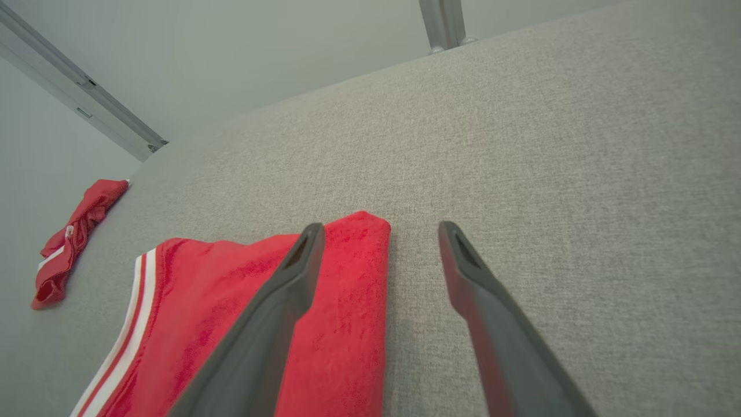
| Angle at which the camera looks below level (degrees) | 48 |
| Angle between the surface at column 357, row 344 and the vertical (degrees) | 78 |
